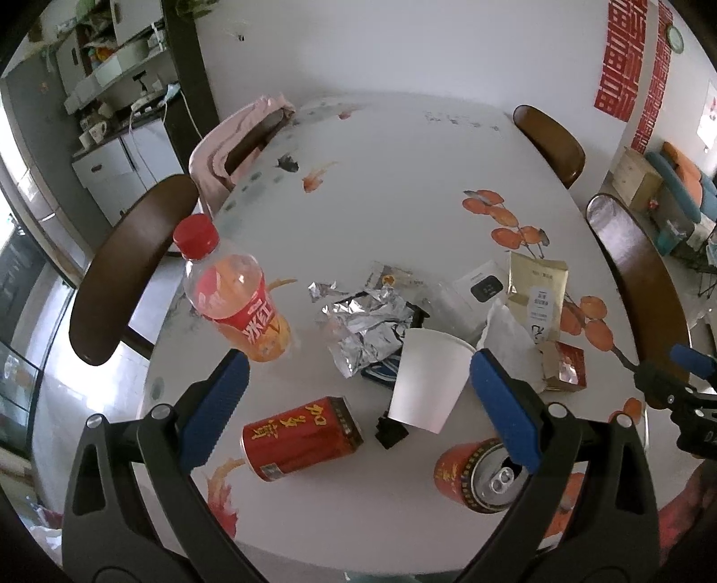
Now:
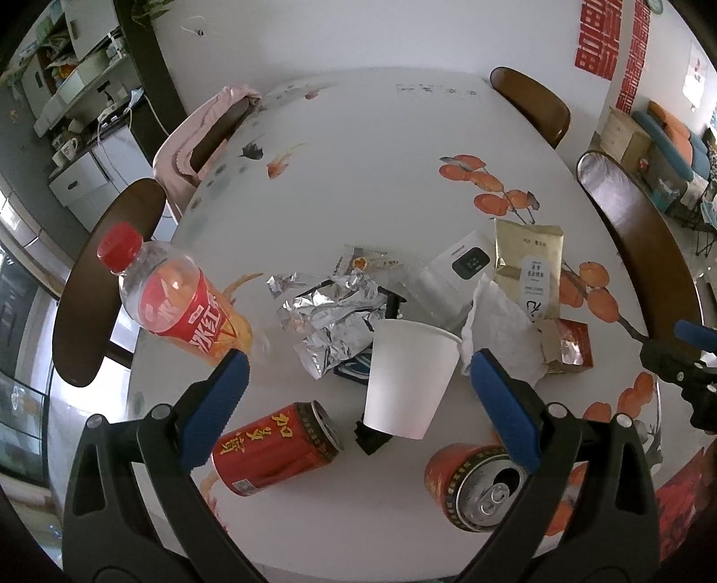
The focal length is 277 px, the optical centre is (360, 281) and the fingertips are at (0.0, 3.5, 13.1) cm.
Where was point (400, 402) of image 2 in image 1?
[424, 399]
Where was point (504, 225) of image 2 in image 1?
[517, 257]
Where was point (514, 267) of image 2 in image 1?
[523, 294]
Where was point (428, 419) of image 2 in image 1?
[445, 417]
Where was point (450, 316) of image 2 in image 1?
[466, 332]
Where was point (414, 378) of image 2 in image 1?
[436, 379]
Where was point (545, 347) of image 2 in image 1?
[545, 366]
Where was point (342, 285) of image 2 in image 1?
[374, 297]
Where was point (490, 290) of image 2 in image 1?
[502, 312]
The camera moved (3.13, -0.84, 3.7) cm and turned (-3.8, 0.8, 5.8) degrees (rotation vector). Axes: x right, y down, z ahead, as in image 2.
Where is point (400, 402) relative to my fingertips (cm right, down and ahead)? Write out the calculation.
Same point in image 1: (424, 399)
Lens distortion: small
With the camera's turn undone = (424, 399) rotated by (3.8, -0.8, -5.8) degrees = (429, 371)
Parallax in y = 371 − 402 = -31 px
Pixels from centre = 371 − 281 = 90 px
Depth = (focal length × move down − pixels from centre × move ahead) / parallax = (277 × (-0.84) − 90 × 3.7) / (-31) = (-232.68 − 333) / (-31) = -565.68 / (-31) = 18.2 cm
Right of the camera ≈ 2.9 cm
Down from the camera ≈ 8.7 cm
Offset = (right, down, depth) − fingertips = (2.9, 8.7, 18.2) − (0.0, 3.5, 13.1) = (2.9, 5.2, 5.1) cm
Between the fingers? no
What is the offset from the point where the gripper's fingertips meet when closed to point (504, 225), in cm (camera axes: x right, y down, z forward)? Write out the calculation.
Same point in image 1: (517, 257)
Lens distortion: too large to triangulate
Depth ≈ 26.7 cm
Right of the camera ≈ 15.7 cm
Down from the camera ≈ -6.0 cm
Offset = (right, down, depth) − fingertips = (15.7, -6.0, 26.7) − (0.0, 3.5, 13.1) = (15.7, -9.5, 13.6) cm
Between the fingers? no
